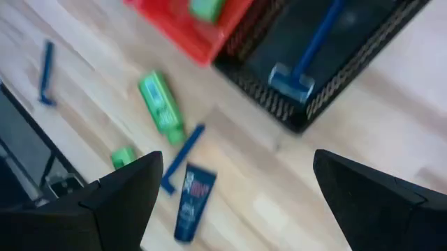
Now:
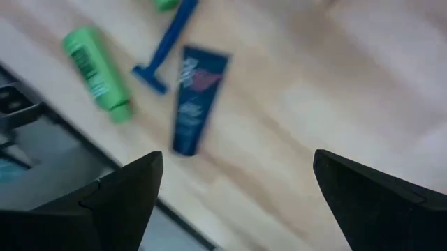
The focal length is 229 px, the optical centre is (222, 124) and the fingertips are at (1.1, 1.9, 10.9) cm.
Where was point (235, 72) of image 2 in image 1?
[221, 187]
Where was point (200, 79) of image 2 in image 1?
[196, 187]
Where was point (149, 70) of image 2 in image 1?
[165, 177]
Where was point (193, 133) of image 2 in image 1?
[190, 227]
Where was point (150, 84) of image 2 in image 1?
[163, 187]
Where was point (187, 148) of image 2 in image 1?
[186, 238]
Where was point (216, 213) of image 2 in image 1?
out of view
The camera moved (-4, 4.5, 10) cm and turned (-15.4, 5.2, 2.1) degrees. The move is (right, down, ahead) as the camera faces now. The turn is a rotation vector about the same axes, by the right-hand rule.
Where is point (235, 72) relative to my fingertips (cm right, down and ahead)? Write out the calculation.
In image 1: (221, 187)
Lens distortion: small
With the camera's turn undone = (221, 187) rotated by (15.4, -5.2, -2.1) degrees = (202, 124)
Disparity in y = 124 − 72 = 52 px
Pixels from centre = 124 − 124 = 0 px
Depth = (focal length × move down − pixels from centre × move ahead) / disparity = (229 × 4.5 − 0 × 10) / 52 = (1030.5 − 0) / 52 = 1030.5 / 52 = 19.8 cm
Right of the camera = (x − centre x) × depth / focal length = (235 − 222) × 19.8 / 229 = 1.1 cm
Down from the camera = (y − centre y) × depth / focal length = (72 − 124) × 19.8 / 229 = -4.5 cm
From the fingertips = (right, down, depth) − fingertips = (1.1, -4.5, 19.8) − (1.1, 1.9, 10.9) = (0.0, -6.4, 8.9) cm
If I closed now, would that point be between the fingertips? no
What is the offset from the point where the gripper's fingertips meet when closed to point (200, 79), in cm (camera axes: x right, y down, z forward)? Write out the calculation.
In image 1: (196, 187)
Lens distortion: small
With the camera's turn undone = (196, 187) rotated by (15.4, -5.2, -2.1) degrees = (177, 126)
Disparity in y = 126 − 79 = 47 px
Pixels from centre = 126 − 124 = 2 px
Depth = (focal length × move down − pixels from centre × move ahead) / disparity = (229 × 4.5 − 2 × 10) / 47 = (1030.5 − 20) / 47 = 1010.5 / 47 = 21.5 cm
Right of the camera = (x − centre x) × depth / focal length = (200 − 222) × 21.5 / 229 = -2.1 cm
Down from the camera = (y − centre y) × depth / focal length = (79 − 124) × 21.5 / 229 = -4.2 cm
From the fingertips = (right, down, depth) − fingertips = (-2.1, -4.2, 21.5) − (1.1, 1.9, 10.9) = (-3.2, -6.1, 10.6) cm
If I closed now, would that point be between the fingertips? no
